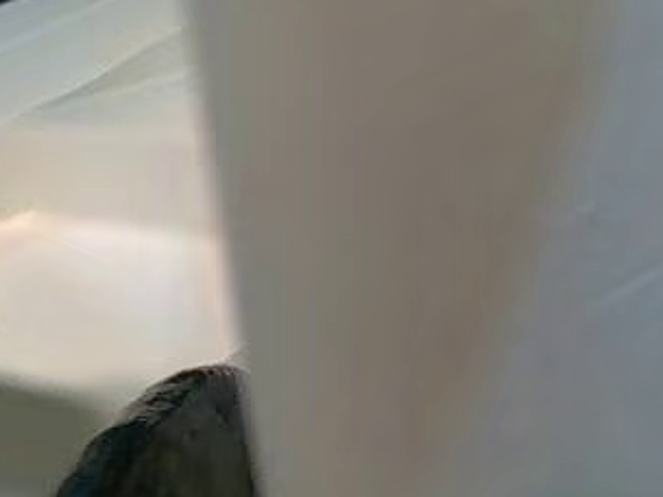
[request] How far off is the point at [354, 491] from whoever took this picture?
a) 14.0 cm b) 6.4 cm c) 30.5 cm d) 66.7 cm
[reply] b
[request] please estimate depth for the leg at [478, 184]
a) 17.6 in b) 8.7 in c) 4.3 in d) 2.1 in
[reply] d
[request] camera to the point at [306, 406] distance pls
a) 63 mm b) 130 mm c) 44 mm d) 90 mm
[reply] a
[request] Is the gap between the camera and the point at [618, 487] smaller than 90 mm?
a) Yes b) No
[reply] a
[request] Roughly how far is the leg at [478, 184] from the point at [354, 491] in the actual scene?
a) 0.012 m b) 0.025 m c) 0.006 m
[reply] b
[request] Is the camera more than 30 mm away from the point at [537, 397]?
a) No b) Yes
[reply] b
